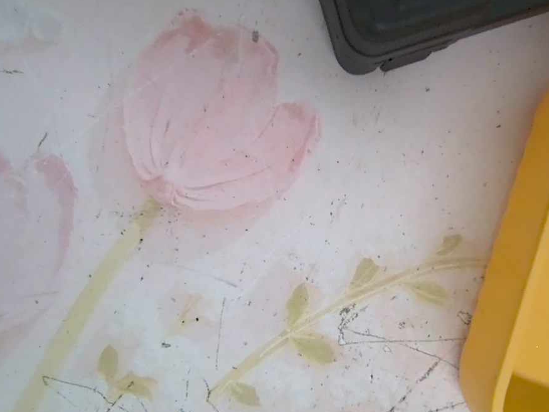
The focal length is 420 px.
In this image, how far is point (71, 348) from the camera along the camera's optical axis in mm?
252

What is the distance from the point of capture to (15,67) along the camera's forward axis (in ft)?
0.83

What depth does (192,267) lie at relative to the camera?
0.25 meters

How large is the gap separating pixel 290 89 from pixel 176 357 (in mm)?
162

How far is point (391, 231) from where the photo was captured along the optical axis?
253 mm

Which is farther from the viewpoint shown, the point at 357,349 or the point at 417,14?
the point at 357,349

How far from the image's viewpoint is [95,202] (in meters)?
0.25

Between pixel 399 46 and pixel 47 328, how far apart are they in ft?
0.79

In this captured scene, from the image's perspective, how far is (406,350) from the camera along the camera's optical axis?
0.25 metres

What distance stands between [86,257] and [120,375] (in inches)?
2.63

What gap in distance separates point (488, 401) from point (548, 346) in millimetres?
91

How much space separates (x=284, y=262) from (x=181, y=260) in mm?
60

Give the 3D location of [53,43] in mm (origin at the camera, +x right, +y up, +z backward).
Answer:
(-121, 84, -255)

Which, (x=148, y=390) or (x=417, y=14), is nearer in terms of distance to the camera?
(x=417, y=14)

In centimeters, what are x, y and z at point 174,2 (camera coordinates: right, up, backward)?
(-5.5, 10.7, -25.5)

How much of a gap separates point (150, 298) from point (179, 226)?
0.04 meters

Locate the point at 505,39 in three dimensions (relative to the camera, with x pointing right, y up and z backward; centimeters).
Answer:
(14.5, 9.7, -25.5)

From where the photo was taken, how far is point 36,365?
0.25 m

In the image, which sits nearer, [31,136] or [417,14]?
[417,14]

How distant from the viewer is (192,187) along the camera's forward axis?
0.25 m

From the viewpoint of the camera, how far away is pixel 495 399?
0.19 meters
